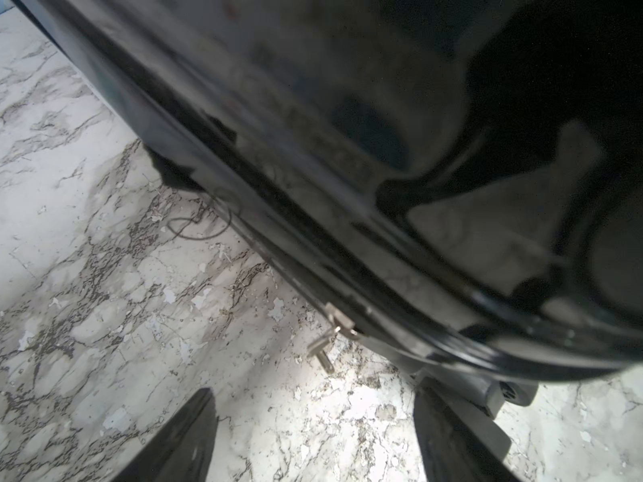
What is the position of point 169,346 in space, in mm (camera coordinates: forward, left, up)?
(187, 109, -71)

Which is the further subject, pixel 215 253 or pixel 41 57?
pixel 41 57

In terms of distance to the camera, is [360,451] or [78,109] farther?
[78,109]

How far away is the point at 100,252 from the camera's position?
0.204m

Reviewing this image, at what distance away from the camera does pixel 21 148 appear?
0.737 feet

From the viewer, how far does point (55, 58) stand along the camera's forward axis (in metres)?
0.258

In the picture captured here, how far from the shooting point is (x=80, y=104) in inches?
9.62

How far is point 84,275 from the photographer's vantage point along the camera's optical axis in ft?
0.647

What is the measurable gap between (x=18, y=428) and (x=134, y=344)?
0.259ft

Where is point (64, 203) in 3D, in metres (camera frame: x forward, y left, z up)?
(0.213, 0.213, 0.029)

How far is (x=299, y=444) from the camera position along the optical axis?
0.580ft

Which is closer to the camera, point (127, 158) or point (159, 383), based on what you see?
point (159, 383)

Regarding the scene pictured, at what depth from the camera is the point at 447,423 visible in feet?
0.249

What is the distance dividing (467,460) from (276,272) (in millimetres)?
166

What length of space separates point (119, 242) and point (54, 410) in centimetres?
11.2

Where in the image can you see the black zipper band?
(274, 250)

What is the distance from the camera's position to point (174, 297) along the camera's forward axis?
19.8 centimetres

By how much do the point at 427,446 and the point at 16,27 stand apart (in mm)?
473
